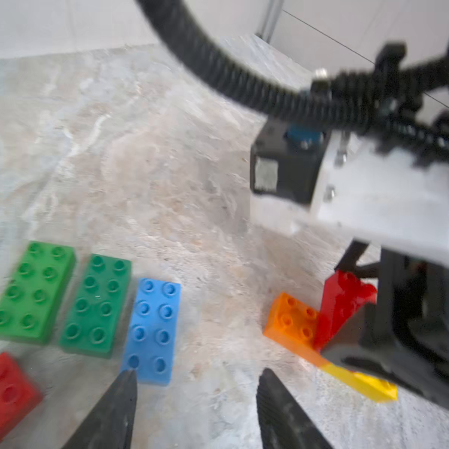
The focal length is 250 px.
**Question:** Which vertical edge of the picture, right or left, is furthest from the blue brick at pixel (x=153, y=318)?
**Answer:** Right

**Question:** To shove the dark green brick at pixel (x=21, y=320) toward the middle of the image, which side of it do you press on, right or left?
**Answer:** Left

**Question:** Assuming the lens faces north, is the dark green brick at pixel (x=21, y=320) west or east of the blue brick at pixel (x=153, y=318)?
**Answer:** West

